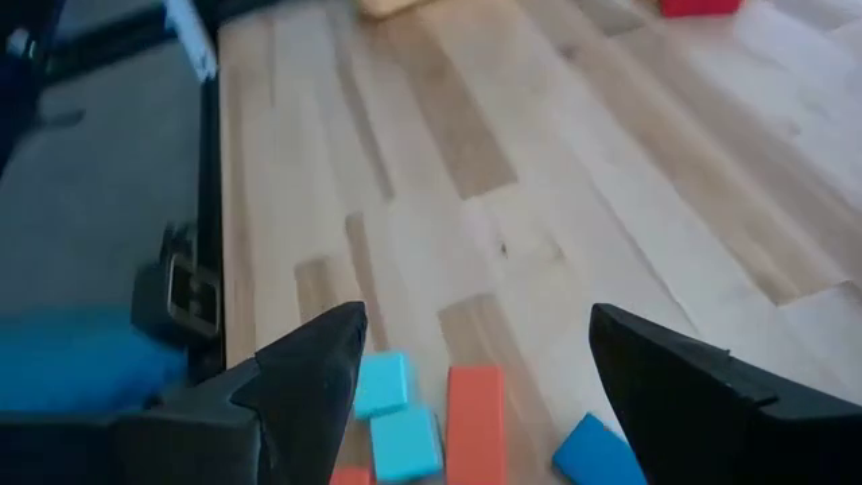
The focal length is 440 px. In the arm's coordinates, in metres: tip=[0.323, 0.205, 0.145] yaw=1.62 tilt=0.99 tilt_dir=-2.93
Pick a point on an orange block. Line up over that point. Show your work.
Orange block: at (474, 408)
Where the gripper would land: (524, 439)
Gap right in the image ≈ -0.022 m
Gap up in the image ≈ 0.012 m
Image right, in the arm's axes = (cos(yaw), sin(yaw)) = (cos(1.62), sin(1.62)) = (-0.049, 0.999)
Image up, in the arm's axes = (-sin(yaw), cos(yaw)) = (-0.999, -0.049)
Move = gap right × image right + gap up × image up = -0.022 × (-0.049, 0.999) + 0.012 × (-0.999, -0.049) = (-0.011, -0.023) m
Goal = tip + move = (0.323, 0.205) + (-0.011, -0.023) = (0.312, 0.182) m
Distance to move = √((-0.011)² + (-0.023)²) = 0.025 m
Lined up before moving (within 0.02 m)? 0.025 ≥ 0.02, so no
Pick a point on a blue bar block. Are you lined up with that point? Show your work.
Blue bar block: at (594, 457)
Where the gripper would land: (524, 439)
Gap right in the image ≈ 0.032 m
Gap up in the image ≈ -0.012 m
Image right, in the arm's axes = (cos(yaw), sin(yaw)) = (cos(1.62), sin(1.62)) = (-0.049, 0.999)
Image up, in the arm's axes = (-sin(yaw), cos(yaw)) = (-0.999, -0.049)
Move = gap right × image right + gap up × image up = 0.032 × (-0.049, 0.999) + (-0.012) × (-0.999, -0.049) = (0.010, 0.033) m
Goal = tip + move = (0.323, 0.205) + (0.010, 0.033) = (0.333, 0.238) m
Distance to move = √(0.010² + 0.033²) = 0.034 m
Lined up (within 0.02 m)? 0.034 ≥ 0.02, so no
